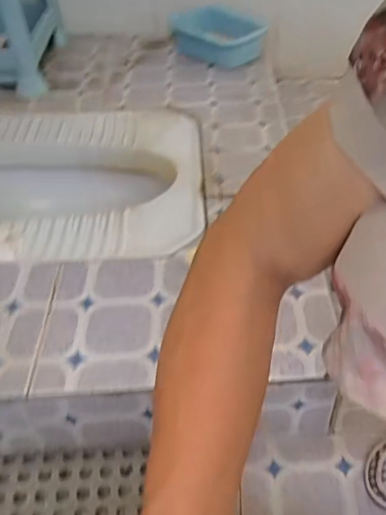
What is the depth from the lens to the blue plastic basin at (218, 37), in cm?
96.1
